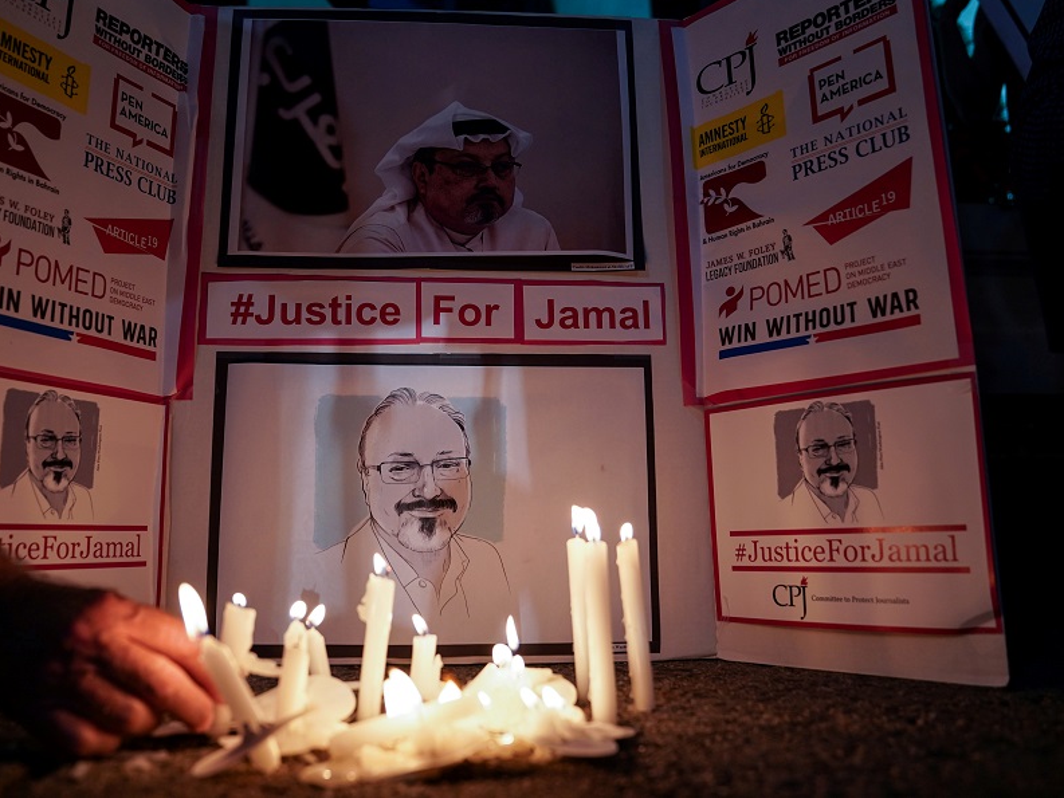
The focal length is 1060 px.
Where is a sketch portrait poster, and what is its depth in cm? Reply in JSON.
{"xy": [506, 478], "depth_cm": 117.9}
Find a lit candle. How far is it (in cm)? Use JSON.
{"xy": [600, 624], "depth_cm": 86.9}
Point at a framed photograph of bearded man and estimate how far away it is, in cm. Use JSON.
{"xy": [428, 144], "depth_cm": 125.0}
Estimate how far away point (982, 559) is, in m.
0.999
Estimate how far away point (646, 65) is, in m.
1.285
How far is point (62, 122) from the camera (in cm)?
112.2
